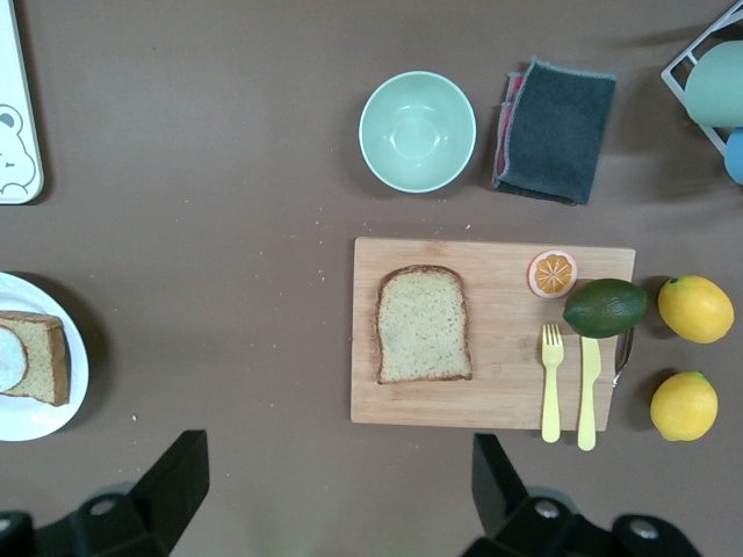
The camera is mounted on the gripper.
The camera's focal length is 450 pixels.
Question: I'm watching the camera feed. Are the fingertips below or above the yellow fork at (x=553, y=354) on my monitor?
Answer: Below

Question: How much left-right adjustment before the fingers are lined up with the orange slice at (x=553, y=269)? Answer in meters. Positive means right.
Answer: 0.223

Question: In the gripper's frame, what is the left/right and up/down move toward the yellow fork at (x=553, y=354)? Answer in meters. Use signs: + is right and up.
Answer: [0.229, -0.073]

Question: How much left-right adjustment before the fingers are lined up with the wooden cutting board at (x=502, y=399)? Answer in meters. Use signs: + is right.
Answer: 0.175

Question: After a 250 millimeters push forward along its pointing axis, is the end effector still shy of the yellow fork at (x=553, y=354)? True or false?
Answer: True

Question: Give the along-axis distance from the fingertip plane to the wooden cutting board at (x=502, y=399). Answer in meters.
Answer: 0.387

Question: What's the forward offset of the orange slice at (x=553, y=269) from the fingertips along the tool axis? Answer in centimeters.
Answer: 36.3

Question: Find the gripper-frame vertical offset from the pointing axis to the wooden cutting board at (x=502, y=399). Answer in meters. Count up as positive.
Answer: -0.137

